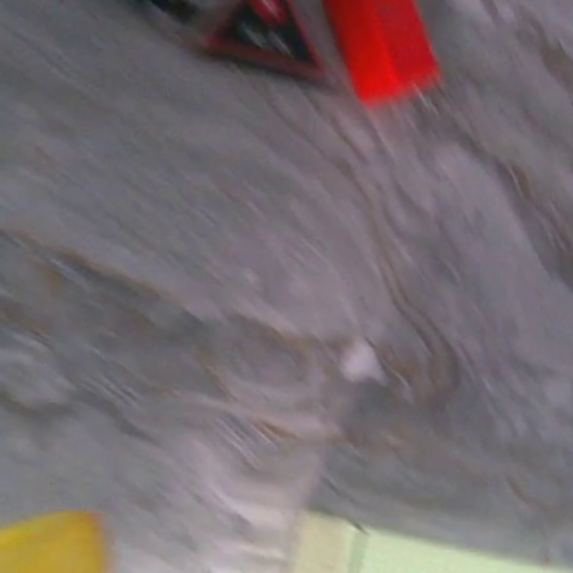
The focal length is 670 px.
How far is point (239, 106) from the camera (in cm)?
28.7
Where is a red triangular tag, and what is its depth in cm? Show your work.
Location: (261, 33)
Edge pixels: (237, 7), (323, 68)
Size in pixels = √((323 − 237)² + (68 − 7)²) = 105 px
Real size ≈ 4.5 cm
Depth = focal length × real size ÷ size in pixels = 670 × 4.5 ÷ 105 = 28.7 cm
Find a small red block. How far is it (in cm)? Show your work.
Location: (374, 19)
Edge pixels: (338, 38), (417, 9)
Size in pixels = √((417 − 338)² + (38 − 9)²) = 84 px
Real size ≈ 3.9 cm
Depth = focal length × real size ÷ size in pixels = 670 × 3.9 ÷ 84 = 31.1 cm
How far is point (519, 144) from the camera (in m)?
0.389
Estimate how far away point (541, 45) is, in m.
0.414
